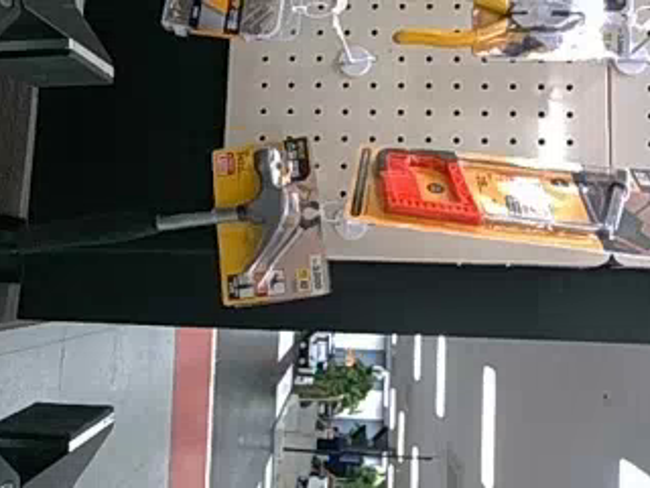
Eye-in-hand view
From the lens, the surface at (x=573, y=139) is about 17.4 inches away.
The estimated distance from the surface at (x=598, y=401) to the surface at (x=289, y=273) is 115.8 inches.
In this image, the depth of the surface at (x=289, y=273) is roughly 14.2 inches.
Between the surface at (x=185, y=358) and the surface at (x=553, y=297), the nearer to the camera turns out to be the surface at (x=553, y=297).
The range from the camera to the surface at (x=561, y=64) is 18.0 inches.
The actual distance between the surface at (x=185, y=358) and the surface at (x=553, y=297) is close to 103.5 inches.
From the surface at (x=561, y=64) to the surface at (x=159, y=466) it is 108.5 inches.
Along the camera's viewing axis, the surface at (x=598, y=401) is 102.8 inches out.
